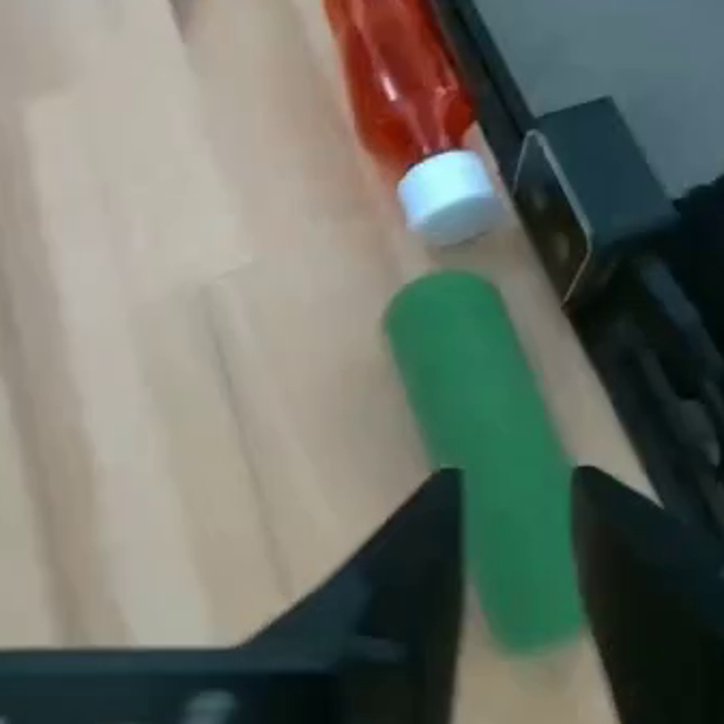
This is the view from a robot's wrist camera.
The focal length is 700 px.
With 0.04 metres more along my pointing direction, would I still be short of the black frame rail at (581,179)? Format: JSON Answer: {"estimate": true}
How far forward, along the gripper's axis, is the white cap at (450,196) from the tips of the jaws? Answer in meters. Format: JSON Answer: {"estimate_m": 0.118}
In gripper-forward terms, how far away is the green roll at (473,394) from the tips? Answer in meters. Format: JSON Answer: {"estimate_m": 0.072}
